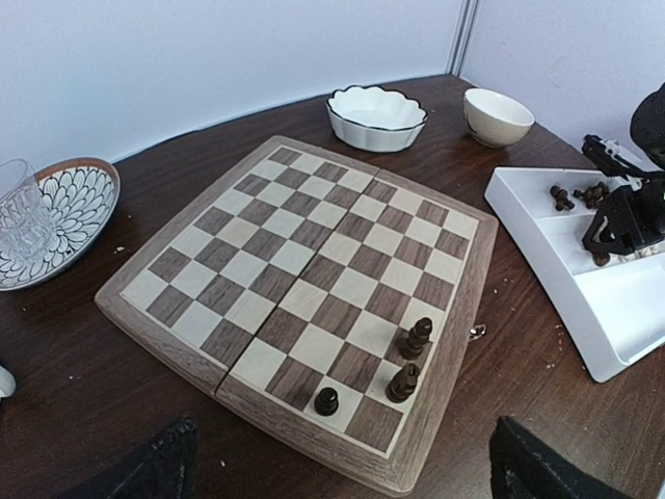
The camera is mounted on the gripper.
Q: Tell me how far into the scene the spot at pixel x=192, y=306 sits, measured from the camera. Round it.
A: 25 cm
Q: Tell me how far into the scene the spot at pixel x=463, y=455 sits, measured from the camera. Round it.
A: 22 cm
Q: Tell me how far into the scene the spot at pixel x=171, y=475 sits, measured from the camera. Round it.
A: 8 cm
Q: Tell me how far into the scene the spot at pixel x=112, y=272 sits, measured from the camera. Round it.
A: 29 cm
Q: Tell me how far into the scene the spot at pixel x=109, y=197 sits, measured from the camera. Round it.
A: 33 cm
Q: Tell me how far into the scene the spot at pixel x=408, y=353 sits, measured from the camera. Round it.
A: 24 cm
